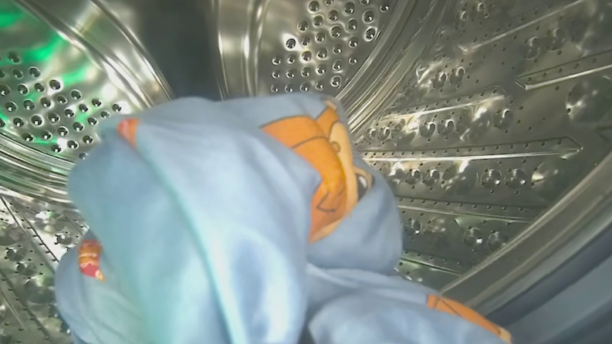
- Along the viewing direction, how far away is the surface at (x=8, y=8)?
- Roughly 10.9 inches.
- Say the depth of the surface at (x=552, y=322).
- Roughly 4.7 inches.
- Now determine: the surface at (x=285, y=32) or the surface at (x=499, y=305), which is farther from the camera?
- The surface at (x=285, y=32).
- Is the surface at (x=70, y=75) or is the surface at (x=590, y=335) the farther one from the camera?
- The surface at (x=70, y=75).
- How far off is the surface at (x=387, y=120) from whoever took this picture?
- Roughly 14.1 inches.
- How much is the distance from the surface at (x=552, y=322) to the surface at (x=70, y=75)?
- Roughly 14.2 inches.
